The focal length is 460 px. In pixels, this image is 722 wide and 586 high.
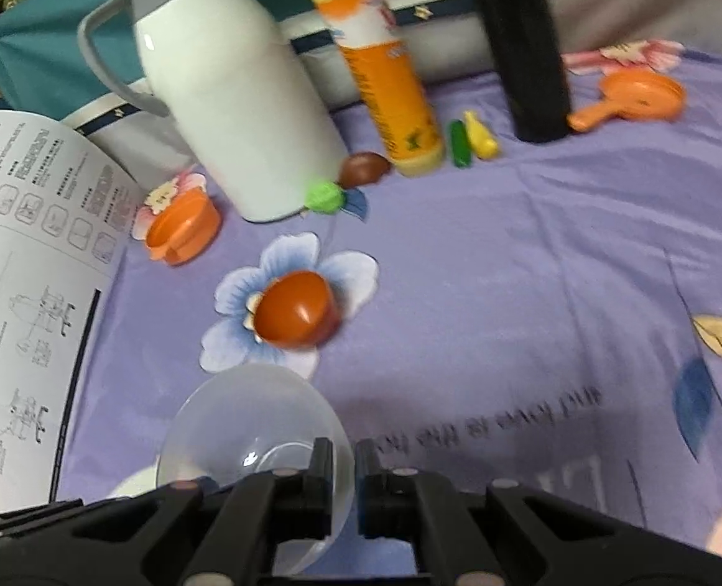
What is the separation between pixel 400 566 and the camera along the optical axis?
21.2 cm

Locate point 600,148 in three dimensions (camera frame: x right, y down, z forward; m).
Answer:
(0.213, -0.133, 0.359)

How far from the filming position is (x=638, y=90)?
0.387m

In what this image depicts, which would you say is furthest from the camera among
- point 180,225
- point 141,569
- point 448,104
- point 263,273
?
point 180,225

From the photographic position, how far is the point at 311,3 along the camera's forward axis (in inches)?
16.97

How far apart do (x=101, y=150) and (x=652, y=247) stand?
0.696m

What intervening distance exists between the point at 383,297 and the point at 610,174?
0.720 feet

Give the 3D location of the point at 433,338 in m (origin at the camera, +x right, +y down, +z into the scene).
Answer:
(0.050, 0.031, 0.315)

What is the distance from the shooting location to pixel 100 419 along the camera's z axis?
0.399 meters

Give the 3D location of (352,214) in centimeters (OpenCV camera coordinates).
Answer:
(-0.8, -7.5, 43.3)

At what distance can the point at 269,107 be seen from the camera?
40.0cm

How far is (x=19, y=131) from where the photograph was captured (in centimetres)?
49.2

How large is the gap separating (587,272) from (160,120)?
56.9cm

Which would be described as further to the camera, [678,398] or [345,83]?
[345,83]

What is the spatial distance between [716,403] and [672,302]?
0.248 feet

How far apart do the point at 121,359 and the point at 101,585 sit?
0.452 m

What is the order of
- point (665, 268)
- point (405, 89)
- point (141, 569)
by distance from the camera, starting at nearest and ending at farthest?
point (141, 569)
point (665, 268)
point (405, 89)

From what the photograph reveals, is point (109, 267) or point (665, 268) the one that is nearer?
point (665, 268)

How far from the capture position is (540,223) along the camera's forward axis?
1.115ft

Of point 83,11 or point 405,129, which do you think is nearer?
point 405,129

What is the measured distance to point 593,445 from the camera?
224 millimetres

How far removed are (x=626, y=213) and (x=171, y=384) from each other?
1.351 feet

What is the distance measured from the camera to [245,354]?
0.376 m
